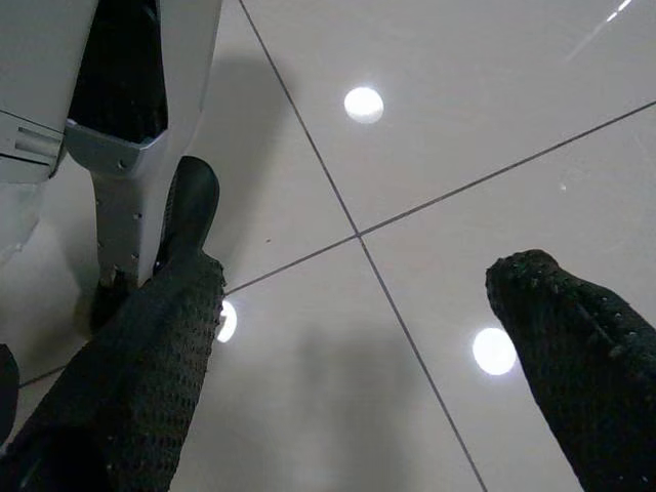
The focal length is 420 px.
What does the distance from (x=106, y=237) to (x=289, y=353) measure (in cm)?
22.7

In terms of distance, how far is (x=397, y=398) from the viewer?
46.7 cm

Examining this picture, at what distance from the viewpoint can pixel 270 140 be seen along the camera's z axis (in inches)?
20.37

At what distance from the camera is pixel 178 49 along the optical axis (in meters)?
0.22

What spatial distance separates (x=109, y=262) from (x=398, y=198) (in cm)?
32.8

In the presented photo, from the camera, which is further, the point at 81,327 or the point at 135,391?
the point at 81,327

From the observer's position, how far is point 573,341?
7.2cm

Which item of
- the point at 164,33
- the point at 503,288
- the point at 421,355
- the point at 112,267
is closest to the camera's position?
the point at 503,288

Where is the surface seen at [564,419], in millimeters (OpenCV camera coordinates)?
(45, 32, 77)

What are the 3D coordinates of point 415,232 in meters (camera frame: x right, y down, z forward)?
(0.112, -0.015, 0.510)

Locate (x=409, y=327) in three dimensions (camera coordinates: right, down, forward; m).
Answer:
(0.100, 0.097, 0.486)

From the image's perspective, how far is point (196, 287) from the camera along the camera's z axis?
0.08m

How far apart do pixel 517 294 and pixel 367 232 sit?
42.1 cm

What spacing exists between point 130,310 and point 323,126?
1.597 feet

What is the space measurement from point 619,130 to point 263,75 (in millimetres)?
480

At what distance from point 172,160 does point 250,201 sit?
21.2 centimetres

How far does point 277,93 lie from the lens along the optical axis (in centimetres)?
53.0

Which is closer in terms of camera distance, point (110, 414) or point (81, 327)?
point (110, 414)

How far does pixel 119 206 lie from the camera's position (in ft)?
1.03

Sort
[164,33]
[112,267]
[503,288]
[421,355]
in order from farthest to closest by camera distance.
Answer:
[421,355] > [112,267] > [164,33] > [503,288]

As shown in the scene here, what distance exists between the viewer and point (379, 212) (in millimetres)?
513

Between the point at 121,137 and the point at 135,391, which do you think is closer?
the point at 135,391

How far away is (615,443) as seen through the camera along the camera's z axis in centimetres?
6.5
